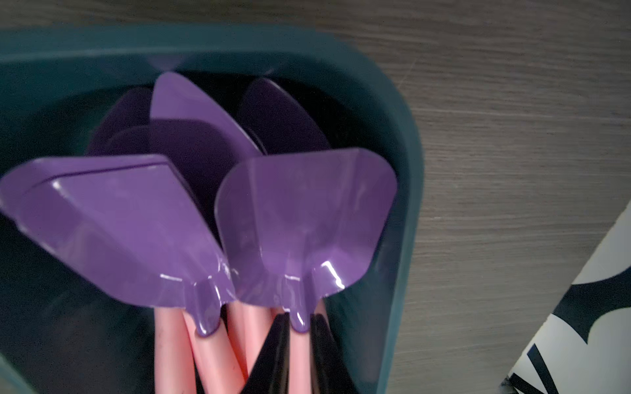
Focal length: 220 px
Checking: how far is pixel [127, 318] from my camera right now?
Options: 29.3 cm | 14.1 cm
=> 14.1 cm
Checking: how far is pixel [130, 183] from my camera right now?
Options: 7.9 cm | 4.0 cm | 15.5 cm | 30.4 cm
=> 7.9 cm
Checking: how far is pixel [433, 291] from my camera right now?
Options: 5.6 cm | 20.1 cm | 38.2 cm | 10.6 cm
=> 20.1 cm
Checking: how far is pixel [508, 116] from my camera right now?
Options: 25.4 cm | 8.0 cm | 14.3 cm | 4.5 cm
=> 14.3 cm
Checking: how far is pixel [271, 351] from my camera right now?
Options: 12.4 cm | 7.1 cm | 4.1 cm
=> 7.1 cm
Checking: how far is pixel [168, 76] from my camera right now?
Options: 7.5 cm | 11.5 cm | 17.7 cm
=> 7.5 cm
